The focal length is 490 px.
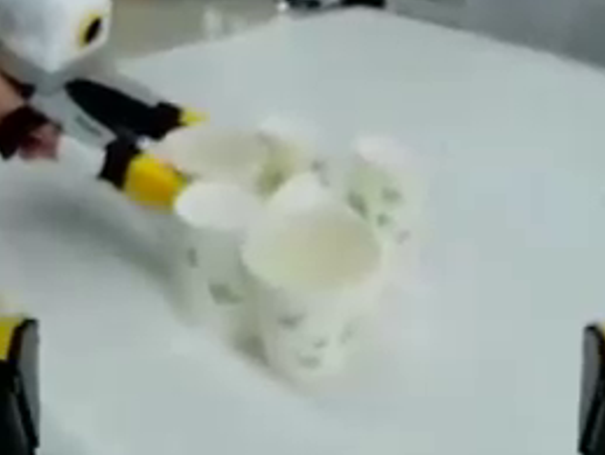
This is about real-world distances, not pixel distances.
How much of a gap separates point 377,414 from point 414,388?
0.096 ft

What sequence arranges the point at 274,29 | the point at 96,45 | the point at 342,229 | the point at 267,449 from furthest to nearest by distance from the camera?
the point at 274,29
the point at 96,45
the point at 342,229
the point at 267,449

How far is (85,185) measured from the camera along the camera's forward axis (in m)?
0.425

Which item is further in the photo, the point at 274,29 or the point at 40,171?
the point at 274,29

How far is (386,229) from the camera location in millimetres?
332

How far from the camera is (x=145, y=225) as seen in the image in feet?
1.275

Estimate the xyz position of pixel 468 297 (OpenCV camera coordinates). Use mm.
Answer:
(117, 54, 341)

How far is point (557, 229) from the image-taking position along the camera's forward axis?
0.410 metres

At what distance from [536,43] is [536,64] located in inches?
5.44

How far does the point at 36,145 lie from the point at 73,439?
20.3cm

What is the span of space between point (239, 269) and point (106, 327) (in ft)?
0.339

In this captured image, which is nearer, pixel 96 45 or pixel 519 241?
pixel 96 45

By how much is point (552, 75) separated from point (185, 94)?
0.652 metres

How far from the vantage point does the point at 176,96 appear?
1.991ft

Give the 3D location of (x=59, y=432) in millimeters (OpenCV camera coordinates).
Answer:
(-128, 119, 231)

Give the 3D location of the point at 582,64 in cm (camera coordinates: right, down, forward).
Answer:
(59.8, -31.5, 88.7)

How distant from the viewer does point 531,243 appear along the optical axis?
0.392 m

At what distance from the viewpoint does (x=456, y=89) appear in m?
0.697

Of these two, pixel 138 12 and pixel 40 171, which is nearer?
pixel 40 171

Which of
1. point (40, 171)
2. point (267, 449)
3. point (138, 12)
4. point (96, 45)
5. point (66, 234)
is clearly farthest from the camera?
point (138, 12)

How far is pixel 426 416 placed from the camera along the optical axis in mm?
262

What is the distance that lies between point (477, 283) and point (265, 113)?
34.0cm

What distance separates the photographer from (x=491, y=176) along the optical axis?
487mm
